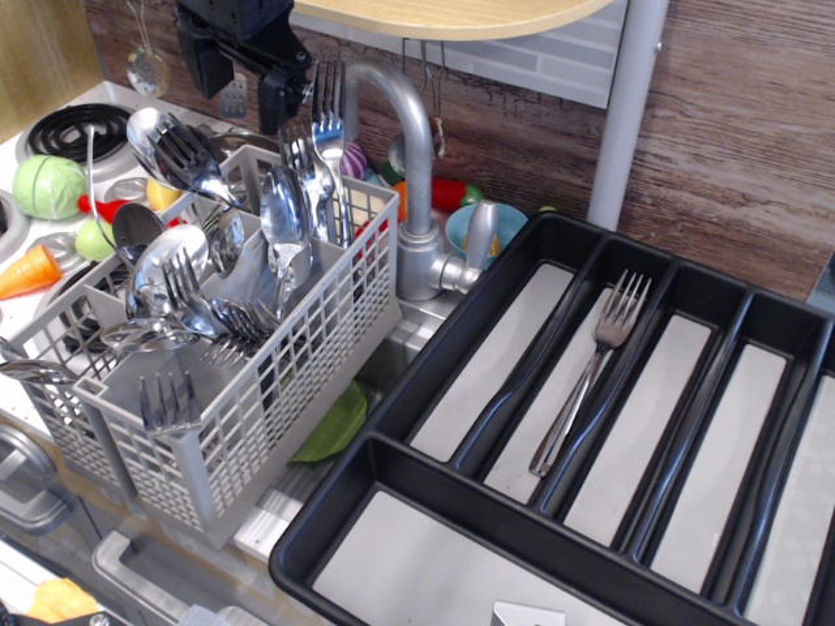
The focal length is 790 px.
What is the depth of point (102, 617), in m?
0.286
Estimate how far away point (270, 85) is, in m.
0.470
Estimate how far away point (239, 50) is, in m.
0.483
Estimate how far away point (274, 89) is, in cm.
47.0
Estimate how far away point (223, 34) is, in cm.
46.3
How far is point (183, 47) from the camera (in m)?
0.492
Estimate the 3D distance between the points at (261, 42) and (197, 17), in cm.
4.3
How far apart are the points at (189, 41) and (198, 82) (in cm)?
3.6
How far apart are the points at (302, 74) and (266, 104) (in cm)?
3.5
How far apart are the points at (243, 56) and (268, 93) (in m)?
0.028
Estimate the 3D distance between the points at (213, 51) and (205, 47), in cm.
1.4
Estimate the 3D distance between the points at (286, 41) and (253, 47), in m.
0.020
